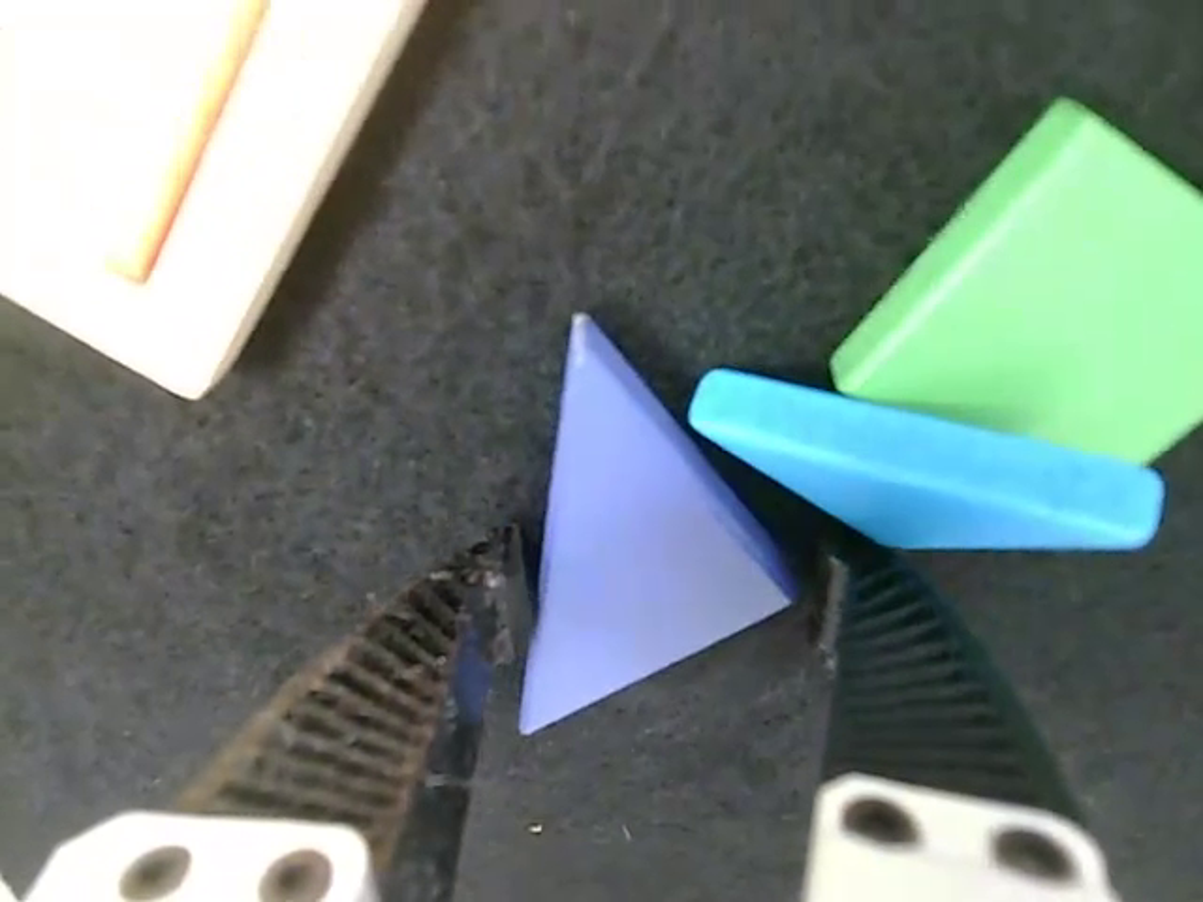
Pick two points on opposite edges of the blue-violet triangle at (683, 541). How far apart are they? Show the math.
True span: about 3.4 cm
Edge pixels: (545, 523), (778, 554)
Span in the image = sqrt((778 - 545)^2 + (554 - 523)^2) = 235 px
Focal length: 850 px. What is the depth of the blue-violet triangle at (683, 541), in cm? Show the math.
Depth = focal length * true span / span in the image = 850 * 3.4 / 235 = 12.3 cm
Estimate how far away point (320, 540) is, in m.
0.13
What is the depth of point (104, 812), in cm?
16.5
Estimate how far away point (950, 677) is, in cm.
9.4
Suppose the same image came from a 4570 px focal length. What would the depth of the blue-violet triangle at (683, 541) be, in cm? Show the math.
Depth = focal length * true span / span in the image = 4570 * 3.4 / 235 = 66.1 cm
